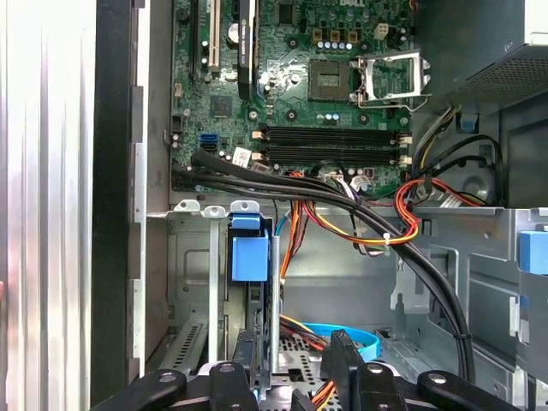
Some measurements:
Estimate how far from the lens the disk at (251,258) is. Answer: About 0.206 m.
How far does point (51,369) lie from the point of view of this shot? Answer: About 0.353 m.
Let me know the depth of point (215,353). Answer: About 0.208 m.
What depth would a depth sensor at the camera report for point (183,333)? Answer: About 0.319 m.
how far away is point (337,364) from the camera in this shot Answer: About 0.137 m.
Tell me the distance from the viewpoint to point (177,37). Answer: About 0.341 m.
